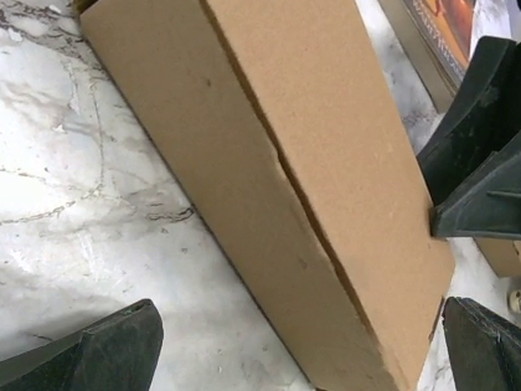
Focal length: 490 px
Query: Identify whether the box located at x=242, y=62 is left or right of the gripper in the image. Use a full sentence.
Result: The box located at x=242, y=62 is positioned to the gripper's left.
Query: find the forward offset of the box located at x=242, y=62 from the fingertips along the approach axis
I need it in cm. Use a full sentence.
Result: The approach-axis offset between the TCP and the box located at x=242, y=62 is 4.4 centimeters.
